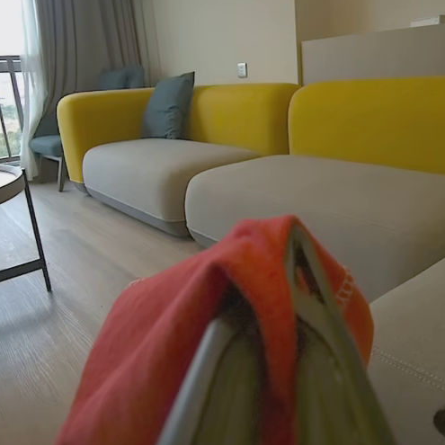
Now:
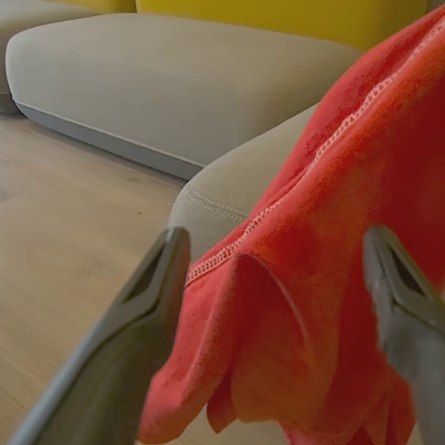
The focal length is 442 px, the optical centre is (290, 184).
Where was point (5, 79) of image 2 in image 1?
[183, 210]
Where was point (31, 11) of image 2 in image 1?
[207, 154]
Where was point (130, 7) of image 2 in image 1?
[285, 150]
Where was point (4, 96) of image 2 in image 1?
[179, 223]
